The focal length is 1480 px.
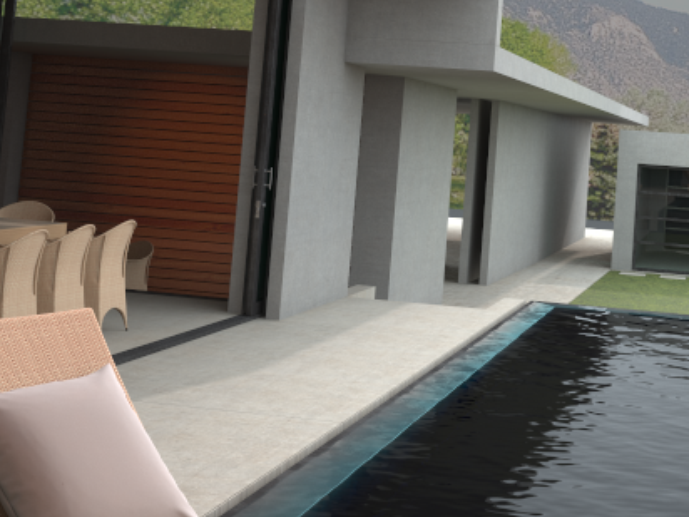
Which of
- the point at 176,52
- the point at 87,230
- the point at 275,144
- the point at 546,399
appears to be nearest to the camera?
the point at 546,399

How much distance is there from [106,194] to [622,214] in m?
13.8

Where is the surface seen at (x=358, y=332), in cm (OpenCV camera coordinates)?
(13, 60, 1286)

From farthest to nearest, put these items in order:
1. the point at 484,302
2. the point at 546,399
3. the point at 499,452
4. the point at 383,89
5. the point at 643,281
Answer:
1. the point at 643,281
2. the point at 484,302
3. the point at 383,89
4. the point at 546,399
5. the point at 499,452

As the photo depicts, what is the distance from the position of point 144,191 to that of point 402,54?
16.9 ft

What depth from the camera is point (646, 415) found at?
973 cm

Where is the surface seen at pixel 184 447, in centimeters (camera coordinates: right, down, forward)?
(-81, 95, 805)

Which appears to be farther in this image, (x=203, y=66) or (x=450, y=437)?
(x=203, y=66)

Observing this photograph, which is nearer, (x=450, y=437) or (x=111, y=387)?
(x=111, y=387)

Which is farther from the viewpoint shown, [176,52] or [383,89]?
[383,89]

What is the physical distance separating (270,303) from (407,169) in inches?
189

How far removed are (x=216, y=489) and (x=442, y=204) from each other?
1302cm

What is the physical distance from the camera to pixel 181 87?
18181 millimetres

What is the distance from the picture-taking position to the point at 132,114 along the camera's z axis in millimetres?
18361

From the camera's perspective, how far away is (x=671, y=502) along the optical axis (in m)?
7.42

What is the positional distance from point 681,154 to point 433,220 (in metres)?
11.1

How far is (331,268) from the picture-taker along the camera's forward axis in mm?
14827

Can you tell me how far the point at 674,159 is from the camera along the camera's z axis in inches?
1144

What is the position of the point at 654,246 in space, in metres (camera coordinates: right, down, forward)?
(6.16, -0.20, 29.42)

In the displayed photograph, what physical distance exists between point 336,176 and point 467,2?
2.14 meters

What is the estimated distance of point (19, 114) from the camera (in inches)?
730

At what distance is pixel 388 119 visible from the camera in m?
17.2

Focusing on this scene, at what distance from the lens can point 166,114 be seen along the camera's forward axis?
59.8ft
